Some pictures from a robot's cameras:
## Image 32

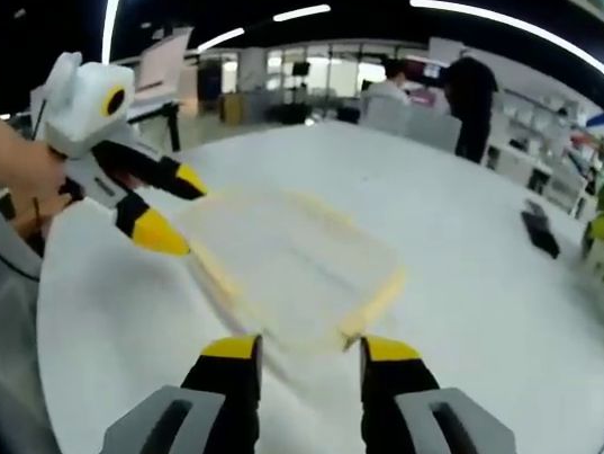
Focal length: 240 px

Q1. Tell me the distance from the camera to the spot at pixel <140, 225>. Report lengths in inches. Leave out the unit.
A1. 5.7

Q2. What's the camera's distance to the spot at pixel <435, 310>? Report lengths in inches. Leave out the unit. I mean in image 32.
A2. 7.7

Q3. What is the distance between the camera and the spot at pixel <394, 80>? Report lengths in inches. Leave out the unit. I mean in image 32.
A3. 66.9

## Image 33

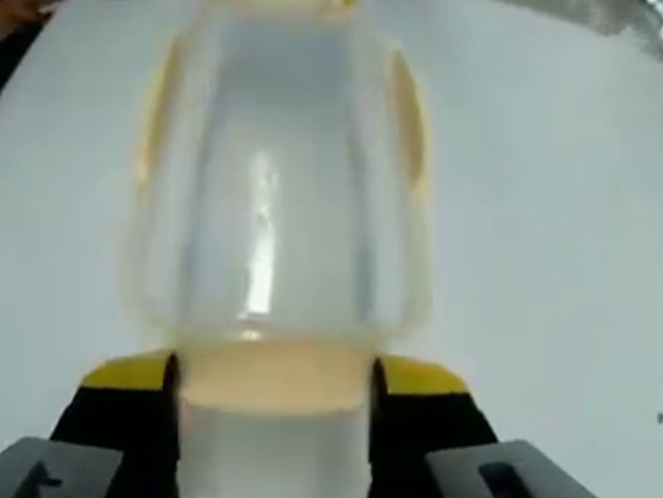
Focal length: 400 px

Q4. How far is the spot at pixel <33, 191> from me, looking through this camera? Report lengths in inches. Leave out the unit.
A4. 8.6

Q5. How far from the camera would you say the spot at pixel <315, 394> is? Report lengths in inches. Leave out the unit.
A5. 4.7

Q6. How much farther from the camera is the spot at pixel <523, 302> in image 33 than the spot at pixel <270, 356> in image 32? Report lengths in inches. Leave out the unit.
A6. 3.3

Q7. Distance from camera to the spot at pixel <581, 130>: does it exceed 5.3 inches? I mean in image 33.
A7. Yes

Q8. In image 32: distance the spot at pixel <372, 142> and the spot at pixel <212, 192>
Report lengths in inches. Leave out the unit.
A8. 22.1

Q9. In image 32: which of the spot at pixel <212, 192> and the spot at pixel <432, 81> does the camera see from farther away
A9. spot at pixel <432, 81>

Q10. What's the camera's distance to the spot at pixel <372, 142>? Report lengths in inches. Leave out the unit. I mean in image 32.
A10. 28.6

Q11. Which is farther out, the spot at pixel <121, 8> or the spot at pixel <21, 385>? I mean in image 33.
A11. spot at pixel <121, 8>

